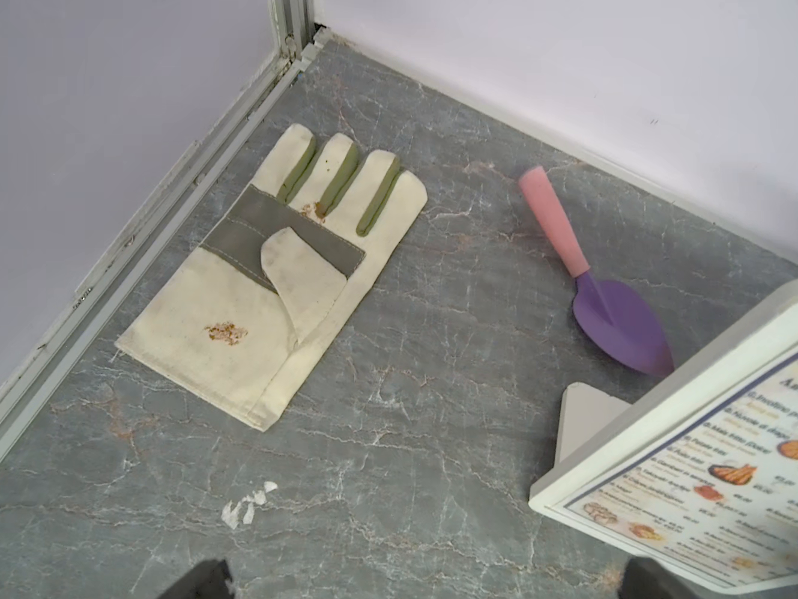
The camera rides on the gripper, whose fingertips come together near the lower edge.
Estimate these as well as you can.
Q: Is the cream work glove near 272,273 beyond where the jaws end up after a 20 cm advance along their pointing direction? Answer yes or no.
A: Yes.
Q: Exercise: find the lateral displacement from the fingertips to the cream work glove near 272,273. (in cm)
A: left 11.7
